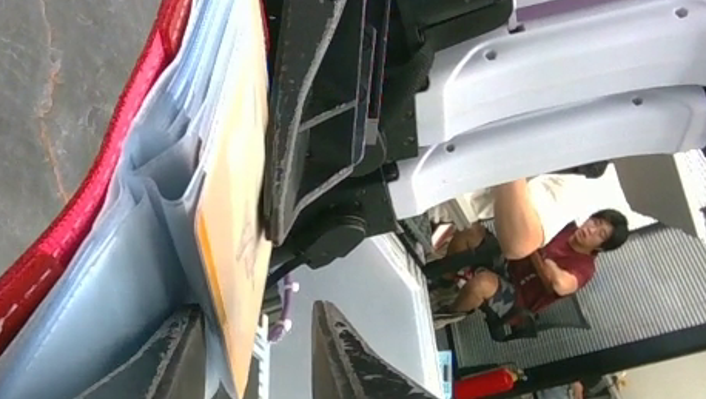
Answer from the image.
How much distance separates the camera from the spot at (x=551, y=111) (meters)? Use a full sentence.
Looking through the camera, the spot at (x=551, y=111) is about 0.414 meters away.
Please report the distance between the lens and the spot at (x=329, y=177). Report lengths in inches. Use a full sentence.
The spot at (x=329, y=177) appears at a camera distance of 9.0 inches.
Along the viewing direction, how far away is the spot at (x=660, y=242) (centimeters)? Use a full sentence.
The spot at (x=660, y=242) sits 434.7 centimeters from the camera.
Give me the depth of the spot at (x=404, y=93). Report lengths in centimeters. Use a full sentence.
The spot at (x=404, y=93) is at a depth of 34.9 centimeters.
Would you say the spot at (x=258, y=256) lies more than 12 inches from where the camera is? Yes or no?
No
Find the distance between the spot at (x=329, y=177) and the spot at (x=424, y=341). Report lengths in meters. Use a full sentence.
The segment joining the spot at (x=329, y=177) and the spot at (x=424, y=341) has a length of 0.762 meters.
